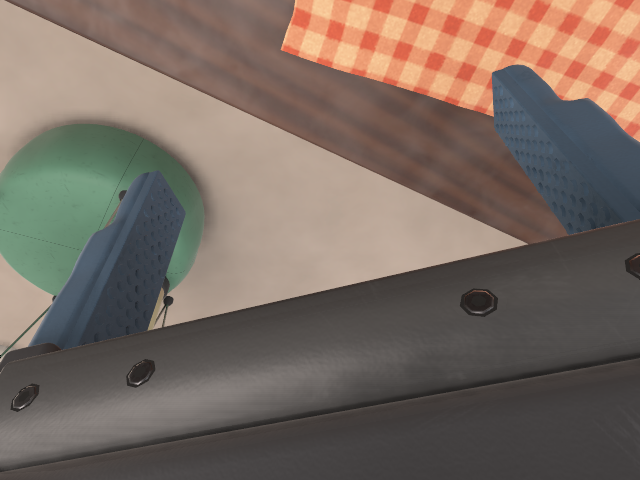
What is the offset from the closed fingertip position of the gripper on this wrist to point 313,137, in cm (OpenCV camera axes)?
(-0.7, -5.9, 24.1)

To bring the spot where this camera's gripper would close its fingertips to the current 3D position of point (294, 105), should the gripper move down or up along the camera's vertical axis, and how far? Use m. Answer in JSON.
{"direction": "up", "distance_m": 0.082}

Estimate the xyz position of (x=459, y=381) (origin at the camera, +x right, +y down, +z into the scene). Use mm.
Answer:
(16, 17, 52)

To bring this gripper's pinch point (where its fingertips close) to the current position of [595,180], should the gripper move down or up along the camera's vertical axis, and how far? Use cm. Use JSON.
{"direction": "down", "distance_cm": 1.9}

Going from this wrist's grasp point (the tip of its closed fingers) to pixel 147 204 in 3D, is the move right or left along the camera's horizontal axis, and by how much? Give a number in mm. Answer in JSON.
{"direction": "left", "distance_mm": 55}

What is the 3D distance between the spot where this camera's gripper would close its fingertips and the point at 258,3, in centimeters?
22.5

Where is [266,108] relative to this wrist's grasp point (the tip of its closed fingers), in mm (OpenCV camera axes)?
(-46, -79, 222)

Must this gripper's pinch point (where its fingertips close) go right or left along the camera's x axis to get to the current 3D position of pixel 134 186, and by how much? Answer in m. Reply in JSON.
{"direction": "left", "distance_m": 0.062}

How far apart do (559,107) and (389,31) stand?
0.258 m

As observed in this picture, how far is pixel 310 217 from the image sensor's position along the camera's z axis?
1388mm

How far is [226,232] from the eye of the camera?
4.653 feet

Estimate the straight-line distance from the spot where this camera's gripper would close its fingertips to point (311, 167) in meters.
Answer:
1.134

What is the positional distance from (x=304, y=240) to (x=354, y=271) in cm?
22.5

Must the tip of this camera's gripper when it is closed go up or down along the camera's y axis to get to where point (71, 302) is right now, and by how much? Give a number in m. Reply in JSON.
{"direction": "down", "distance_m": 0.046}

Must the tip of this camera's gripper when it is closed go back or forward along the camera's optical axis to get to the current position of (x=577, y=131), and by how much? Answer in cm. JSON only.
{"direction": "back", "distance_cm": 5.0}

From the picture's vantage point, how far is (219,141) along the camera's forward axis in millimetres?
1208

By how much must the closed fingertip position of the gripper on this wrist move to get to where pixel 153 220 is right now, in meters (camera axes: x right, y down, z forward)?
(-0.053, 0.024, -0.010)

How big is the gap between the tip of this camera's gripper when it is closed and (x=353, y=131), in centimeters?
24.8

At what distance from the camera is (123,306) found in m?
0.115

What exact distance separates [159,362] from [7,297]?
6.167ft
